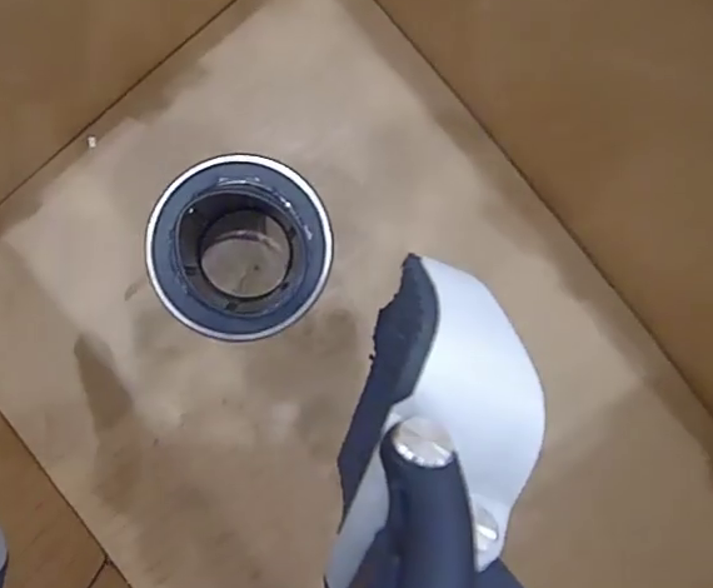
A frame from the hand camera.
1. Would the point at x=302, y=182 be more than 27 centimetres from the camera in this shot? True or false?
false
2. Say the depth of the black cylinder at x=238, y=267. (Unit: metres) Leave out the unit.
0.229
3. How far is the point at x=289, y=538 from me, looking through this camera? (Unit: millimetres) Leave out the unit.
232
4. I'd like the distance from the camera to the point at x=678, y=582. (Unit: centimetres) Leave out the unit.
24.8
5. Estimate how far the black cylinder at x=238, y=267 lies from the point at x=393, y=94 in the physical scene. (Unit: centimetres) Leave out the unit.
8.7
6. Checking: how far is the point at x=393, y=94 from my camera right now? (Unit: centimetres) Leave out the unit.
23.4
